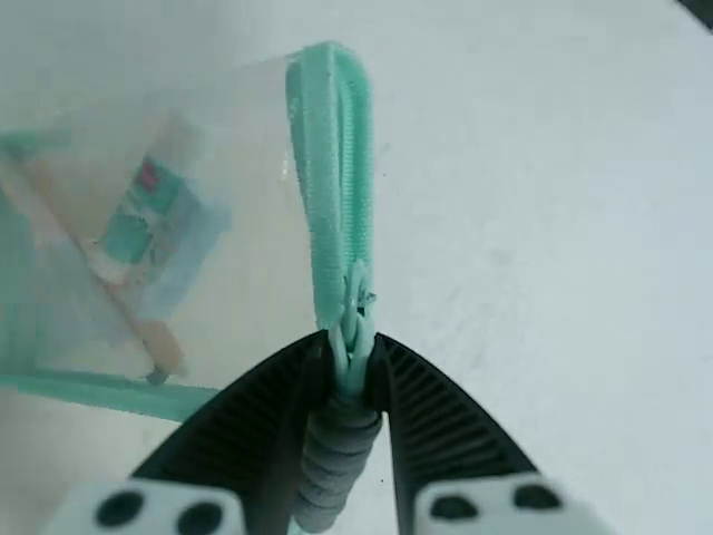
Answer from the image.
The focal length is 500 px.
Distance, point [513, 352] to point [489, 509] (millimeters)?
Approximately 279 mm.

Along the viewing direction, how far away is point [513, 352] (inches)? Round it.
It's about 13 in away.

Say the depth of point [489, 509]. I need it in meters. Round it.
It's 0.08 m away.

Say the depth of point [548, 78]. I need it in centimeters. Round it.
Roughly 34 cm.

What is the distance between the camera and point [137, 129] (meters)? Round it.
Estimated at 0.27 m.

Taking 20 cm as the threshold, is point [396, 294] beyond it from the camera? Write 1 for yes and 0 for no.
1

